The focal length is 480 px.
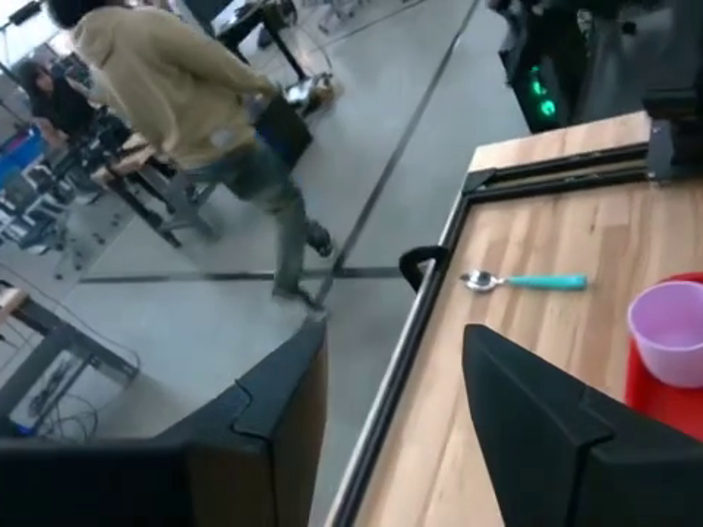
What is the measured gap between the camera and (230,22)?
3.96 metres

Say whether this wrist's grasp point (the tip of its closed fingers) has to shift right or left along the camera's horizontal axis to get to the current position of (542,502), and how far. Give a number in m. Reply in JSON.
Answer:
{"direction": "right", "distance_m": 0.018}

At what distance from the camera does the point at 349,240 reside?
2.65 m

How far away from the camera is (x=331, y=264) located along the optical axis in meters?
2.58

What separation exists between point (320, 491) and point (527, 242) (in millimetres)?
1291

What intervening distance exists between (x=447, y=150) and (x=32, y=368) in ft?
8.62

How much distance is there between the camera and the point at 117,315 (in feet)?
11.96

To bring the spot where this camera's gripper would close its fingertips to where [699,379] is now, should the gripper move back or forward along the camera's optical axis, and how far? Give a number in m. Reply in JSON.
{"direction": "forward", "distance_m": 0.369}

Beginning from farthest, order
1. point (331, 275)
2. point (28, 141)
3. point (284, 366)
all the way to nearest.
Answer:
point (28, 141), point (331, 275), point (284, 366)

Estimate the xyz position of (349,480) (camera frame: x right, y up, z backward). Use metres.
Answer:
(-0.003, -0.298, -0.645)

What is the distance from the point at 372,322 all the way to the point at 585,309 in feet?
4.89

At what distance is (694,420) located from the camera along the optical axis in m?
0.48

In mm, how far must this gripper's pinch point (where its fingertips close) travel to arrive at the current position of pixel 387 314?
1994

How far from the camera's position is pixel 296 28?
5107 millimetres

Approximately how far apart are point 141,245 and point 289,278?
2632mm

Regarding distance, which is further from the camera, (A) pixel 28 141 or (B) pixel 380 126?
(A) pixel 28 141

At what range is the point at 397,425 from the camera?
0.68 metres

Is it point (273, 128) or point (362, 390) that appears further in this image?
point (273, 128)

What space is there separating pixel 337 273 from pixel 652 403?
2030 millimetres

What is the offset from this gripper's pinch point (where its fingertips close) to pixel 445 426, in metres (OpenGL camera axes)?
(0.116, -0.201, -0.526)

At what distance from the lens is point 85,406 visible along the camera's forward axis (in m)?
2.93

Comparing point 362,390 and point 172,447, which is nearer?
point 172,447

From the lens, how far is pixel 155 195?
336.4cm

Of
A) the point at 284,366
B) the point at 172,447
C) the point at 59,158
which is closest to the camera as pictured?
the point at 172,447

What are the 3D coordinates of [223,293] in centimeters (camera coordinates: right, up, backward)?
(-80.7, -18.9, -299.8)

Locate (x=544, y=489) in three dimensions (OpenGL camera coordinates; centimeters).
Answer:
(3.0, -3.5, -7.2)

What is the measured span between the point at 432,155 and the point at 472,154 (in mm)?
279
